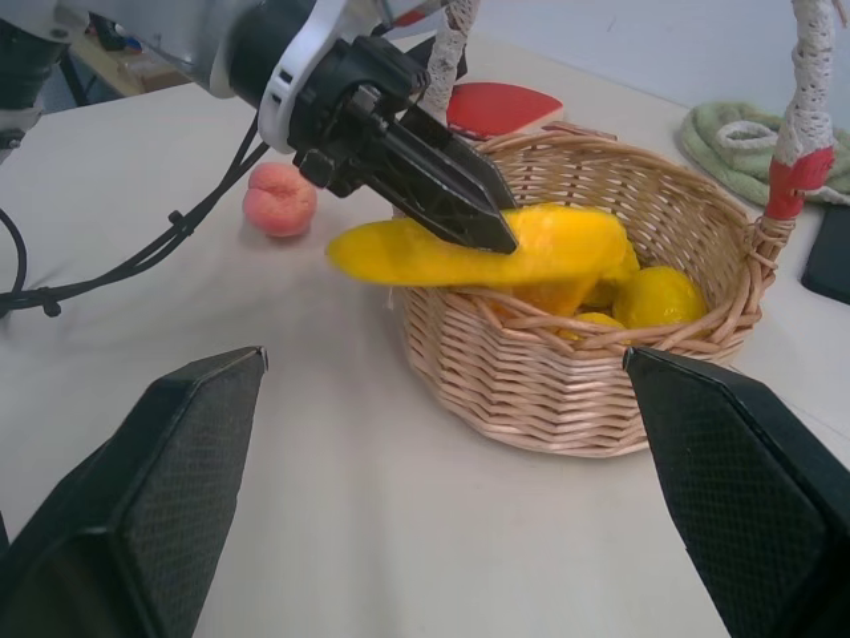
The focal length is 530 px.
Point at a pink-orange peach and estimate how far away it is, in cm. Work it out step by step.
Position in the image: (280, 200)
Edge pixels: (246, 192), (315, 209)
Size in pixels = sqrt((315 - 246)^2 + (209 - 192)^2) = 71 px
Actual size: about 5.0 cm
Depth = focal length * actual size / size in pixels = 530 * 5.0 / 71 = 37.3 cm
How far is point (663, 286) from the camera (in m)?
0.300
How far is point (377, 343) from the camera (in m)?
0.326
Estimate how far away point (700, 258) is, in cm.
31.5
